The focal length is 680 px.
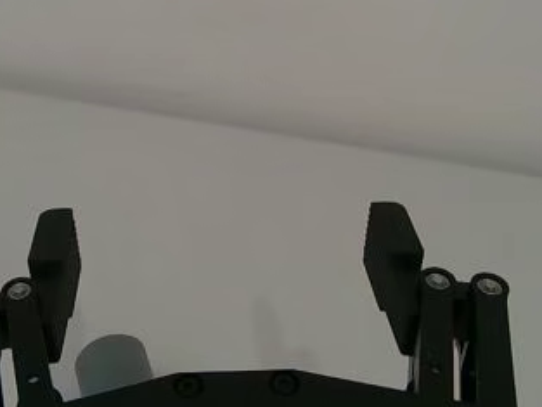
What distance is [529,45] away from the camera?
35.4 cm

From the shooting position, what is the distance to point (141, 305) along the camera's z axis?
0.946ft

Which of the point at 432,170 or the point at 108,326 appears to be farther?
the point at 432,170

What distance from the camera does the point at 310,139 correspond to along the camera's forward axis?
15.50 inches

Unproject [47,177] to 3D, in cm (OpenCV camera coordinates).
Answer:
(-11.6, -1.3, 34.3)

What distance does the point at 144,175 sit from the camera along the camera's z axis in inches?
13.88

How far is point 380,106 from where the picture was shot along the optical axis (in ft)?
1.285

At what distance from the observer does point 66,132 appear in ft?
1.238

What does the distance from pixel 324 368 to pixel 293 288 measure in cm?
4.1

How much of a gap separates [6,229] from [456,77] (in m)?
0.245

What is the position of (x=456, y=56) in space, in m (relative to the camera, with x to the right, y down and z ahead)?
(0.097, -0.078, 0.365)

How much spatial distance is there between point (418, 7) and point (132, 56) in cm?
16.9

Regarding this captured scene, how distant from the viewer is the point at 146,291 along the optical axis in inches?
11.58

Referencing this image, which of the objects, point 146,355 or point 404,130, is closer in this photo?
point 146,355

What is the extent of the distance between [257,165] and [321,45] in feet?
0.249

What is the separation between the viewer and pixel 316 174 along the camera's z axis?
1.202 feet

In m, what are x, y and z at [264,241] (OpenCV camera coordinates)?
(-0.004, 0.017, 0.324)

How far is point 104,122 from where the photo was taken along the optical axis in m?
0.389

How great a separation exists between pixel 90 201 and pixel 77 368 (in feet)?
0.328

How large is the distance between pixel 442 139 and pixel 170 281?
0.605 feet
